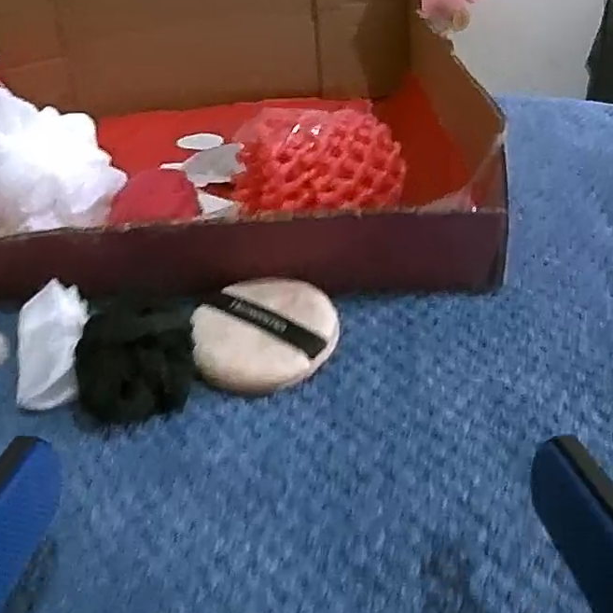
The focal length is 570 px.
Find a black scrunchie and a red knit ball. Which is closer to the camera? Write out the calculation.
Black scrunchie: at (134, 363), depth ≈ 17.2 cm
Red knit ball: at (153, 200), depth ≈ 24.6 cm
Depths: 17.2 < 24.6
Closer: black scrunchie
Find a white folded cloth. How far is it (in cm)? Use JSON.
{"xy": [50, 344], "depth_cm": 19.2}
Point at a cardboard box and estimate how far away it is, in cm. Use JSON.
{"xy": [153, 270], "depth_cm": 22.0}
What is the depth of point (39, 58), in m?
0.424
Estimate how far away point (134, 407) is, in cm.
17.3
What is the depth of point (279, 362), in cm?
18.6
